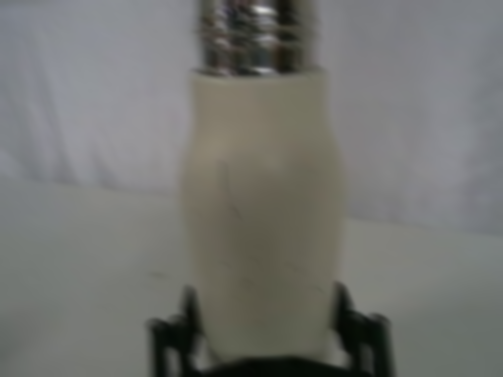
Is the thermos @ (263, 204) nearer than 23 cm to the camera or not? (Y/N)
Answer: Y
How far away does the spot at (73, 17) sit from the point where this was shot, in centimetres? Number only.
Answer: 48.6
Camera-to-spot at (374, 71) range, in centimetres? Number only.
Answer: 37.3
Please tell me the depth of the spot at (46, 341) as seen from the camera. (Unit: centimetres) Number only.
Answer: 25.6
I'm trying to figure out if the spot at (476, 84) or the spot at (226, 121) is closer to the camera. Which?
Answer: spot at (226, 121)
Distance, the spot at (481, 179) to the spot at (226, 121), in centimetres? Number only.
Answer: 41.6
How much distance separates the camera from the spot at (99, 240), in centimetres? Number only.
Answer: 39.4
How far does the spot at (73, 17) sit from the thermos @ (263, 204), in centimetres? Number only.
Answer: 55.5
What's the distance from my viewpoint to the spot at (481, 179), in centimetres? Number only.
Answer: 39.0
